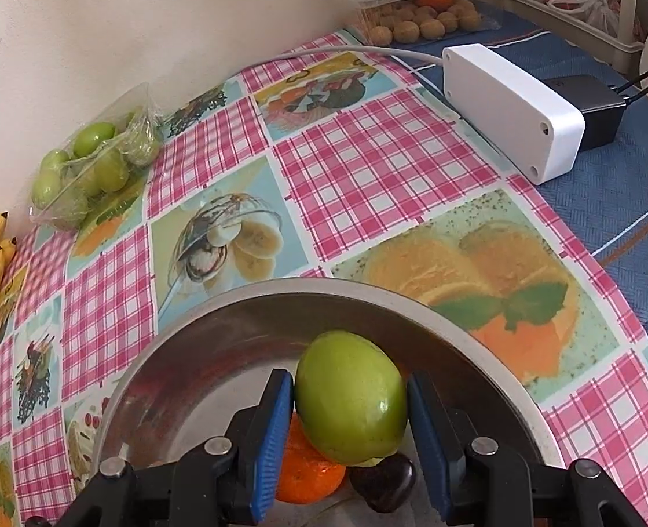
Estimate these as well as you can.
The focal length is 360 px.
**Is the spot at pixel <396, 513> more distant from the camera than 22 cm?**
nope

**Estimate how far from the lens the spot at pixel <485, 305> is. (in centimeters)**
The spot at pixel <485, 305> sits about 15.7 cm away.

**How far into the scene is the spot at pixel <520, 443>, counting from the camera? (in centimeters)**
The depth is 10.1 cm.

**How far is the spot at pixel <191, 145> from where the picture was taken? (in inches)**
It's 12.8 in away.

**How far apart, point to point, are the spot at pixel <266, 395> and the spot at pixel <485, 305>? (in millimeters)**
The distance is about 112 mm.

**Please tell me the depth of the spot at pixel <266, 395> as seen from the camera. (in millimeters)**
99 mm.

